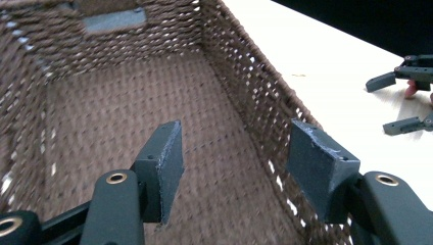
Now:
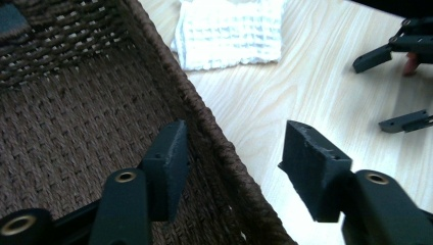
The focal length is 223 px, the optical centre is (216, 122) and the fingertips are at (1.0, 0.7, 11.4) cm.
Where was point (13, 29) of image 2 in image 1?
[136, 23]
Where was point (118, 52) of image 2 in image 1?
[189, 52]
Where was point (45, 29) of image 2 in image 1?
[153, 27]
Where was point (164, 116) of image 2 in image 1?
[222, 99]
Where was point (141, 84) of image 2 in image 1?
[206, 75]
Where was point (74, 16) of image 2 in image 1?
[172, 22]
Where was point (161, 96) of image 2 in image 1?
[221, 85]
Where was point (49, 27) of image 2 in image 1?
[156, 26]
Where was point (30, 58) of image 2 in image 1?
[135, 45]
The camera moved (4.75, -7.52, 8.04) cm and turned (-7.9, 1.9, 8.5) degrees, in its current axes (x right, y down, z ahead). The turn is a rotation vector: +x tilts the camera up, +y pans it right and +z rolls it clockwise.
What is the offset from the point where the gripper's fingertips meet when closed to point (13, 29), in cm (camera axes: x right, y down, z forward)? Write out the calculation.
Same point in image 1: (136, 23)
Lens distortion: small
With the camera's turn undone = (136, 23) rotated by (7.9, -1.9, -8.5) degrees = (104, -3)
Shift in x = 104 - 13 = 91 px
Pixels from centre = 104 - 216 = -112 px
Depth = (focal length × move right - pixels from centre × move ahead) / shift = (223 × 4.75 - (-112) × 8.04) / 91 = (1059.25 - (-900.48)) / 91 = 1959.73 / 91 = 21.5 cm
Right of the camera ≈ -19.8 cm
Down from the camera ≈ -9.1 cm
Offset = (right, down, depth) - fingertips = (-19.8, -9.1, 21.5) - (1.0, 0.7, 11.4) = (-20.8, -9.8, 10.1) cm
Would the fingertips close on that exact spot? no
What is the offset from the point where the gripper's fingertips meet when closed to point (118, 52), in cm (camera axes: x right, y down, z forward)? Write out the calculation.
Same point in image 1: (189, 52)
Lens distortion: small
With the camera's turn undone = (189, 52) rotated by (7.9, -1.9, -8.5) degrees = (167, 22)
Shift in x = 167 - 118 = 49 px
Pixels from centre = 167 - 216 = -49 px
Depth = (focal length × move right - pixels from centre × move ahead) / shift = (223 × 4.75 - (-49) × 8.04) / 49 = (1059.25 - (-393.96)) / 49 = 1453.21 / 49 = 29.7 cm
Right of the camera = (x - centre x) × depth / focal length = (118 - 216) × 29.7 / 223 = -13.1 cm
Down from the camera = (y - centre y) × depth / focal length = (52 - 122) × 29.7 / 223 = -9.3 cm
Offset = (right, down, depth) - fingertips = (-13.1, -9.3, 29.7) - (1.0, 0.7, 11.4) = (-14.1, -10.0, 18.3) cm
Would the fingertips close on that exact spot? no
